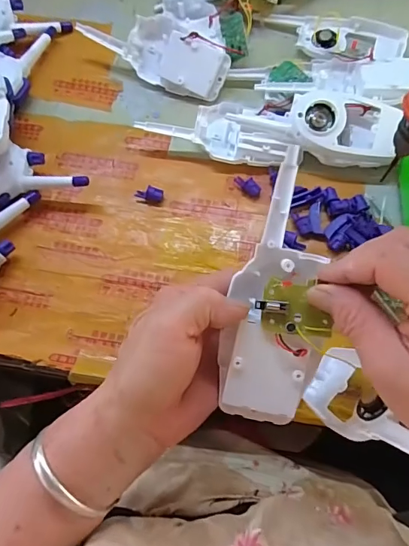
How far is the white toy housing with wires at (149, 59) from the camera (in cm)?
45.6
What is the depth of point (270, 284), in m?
0.25
